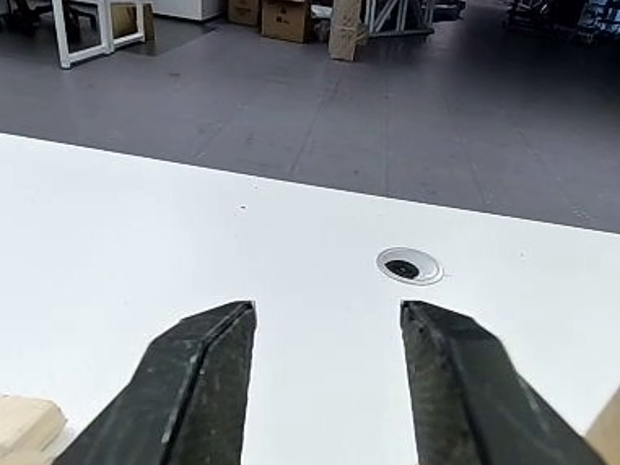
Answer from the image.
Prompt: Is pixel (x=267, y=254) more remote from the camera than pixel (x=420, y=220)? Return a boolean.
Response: False

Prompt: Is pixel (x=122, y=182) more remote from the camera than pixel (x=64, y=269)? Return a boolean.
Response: True

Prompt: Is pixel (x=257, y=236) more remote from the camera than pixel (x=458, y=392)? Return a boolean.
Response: True

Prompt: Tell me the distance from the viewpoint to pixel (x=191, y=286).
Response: 14.4 inches

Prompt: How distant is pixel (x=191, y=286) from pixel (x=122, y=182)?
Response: 7.4 inches

